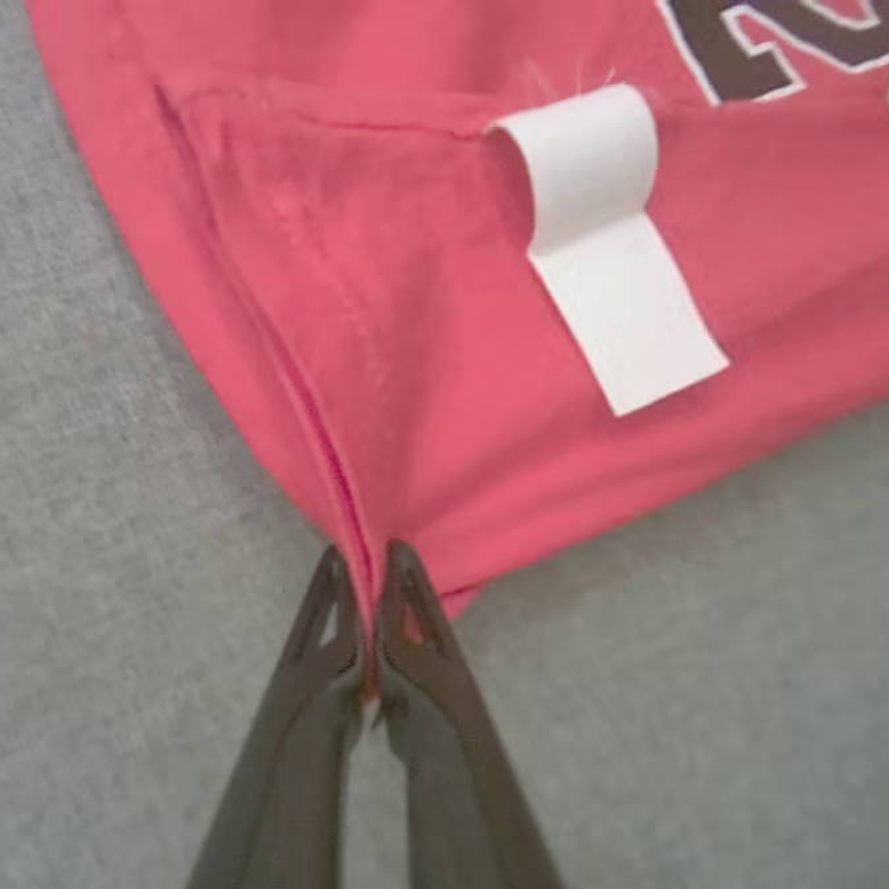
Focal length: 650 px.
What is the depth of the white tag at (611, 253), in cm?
11.2
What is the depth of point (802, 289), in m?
0.131
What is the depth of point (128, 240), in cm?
11.7
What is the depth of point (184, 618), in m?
0.115
